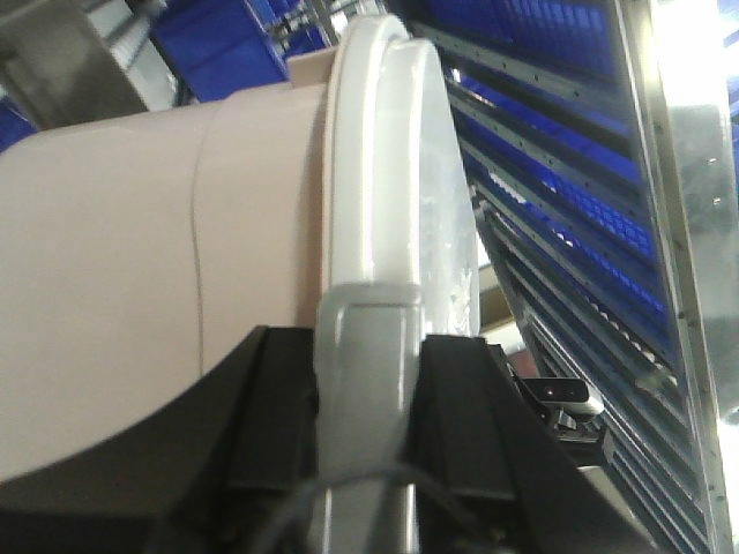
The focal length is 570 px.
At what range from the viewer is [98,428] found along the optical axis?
14.9 centimetres

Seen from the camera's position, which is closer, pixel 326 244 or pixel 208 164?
pixel 326 244

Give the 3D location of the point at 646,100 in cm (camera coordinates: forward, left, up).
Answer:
(52.5, -26.2, 13.8)

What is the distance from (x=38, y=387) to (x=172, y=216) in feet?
0.19

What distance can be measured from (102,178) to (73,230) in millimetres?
17

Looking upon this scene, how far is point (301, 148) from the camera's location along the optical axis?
0.475 feet

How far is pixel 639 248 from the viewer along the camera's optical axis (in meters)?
0.87

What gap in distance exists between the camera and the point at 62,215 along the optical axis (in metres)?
0.16

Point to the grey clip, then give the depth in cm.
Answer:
(364,394), 10.1 cm

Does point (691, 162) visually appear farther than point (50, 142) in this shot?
Yes

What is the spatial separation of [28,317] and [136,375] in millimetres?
36

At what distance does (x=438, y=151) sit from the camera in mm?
184

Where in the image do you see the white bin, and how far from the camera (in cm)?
(137,266), 14.9 cm

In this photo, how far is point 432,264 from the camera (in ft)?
0.58

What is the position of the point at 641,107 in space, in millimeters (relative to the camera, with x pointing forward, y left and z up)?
(535, -262, 134)

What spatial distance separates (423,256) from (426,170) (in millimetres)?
26

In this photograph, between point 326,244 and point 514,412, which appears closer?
point 514,412

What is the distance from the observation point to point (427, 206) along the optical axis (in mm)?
171

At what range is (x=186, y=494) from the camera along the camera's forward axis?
0.06 metres
